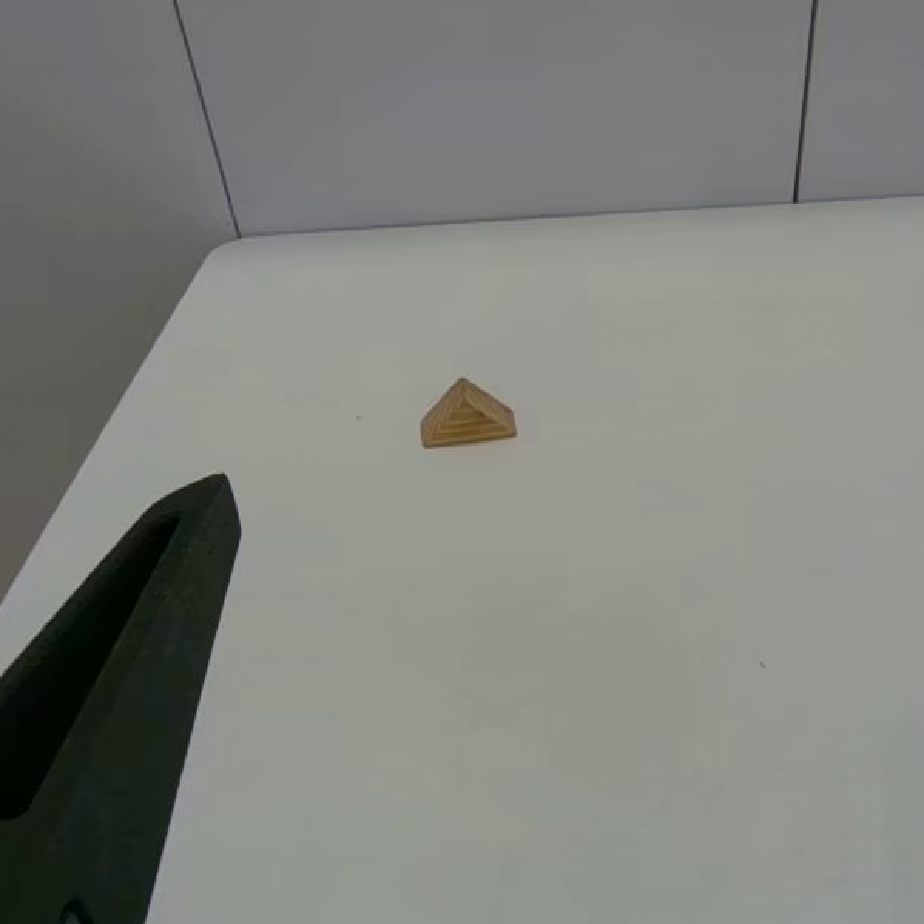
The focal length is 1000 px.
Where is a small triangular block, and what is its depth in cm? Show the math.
Position in the image: (466, 418)
Edges: (424, 416), (505, 405)
Apparent size = √((505 - 424)² + (416 - 405)²) = 82 px
Actual size ≈ 4.2 cm
Distance = focal length · actual size / apparent size = 1000 · 4.2 / 82 = 51.2 cm
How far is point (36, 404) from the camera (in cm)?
81.4
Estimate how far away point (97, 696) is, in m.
0.09
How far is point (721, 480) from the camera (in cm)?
47.0
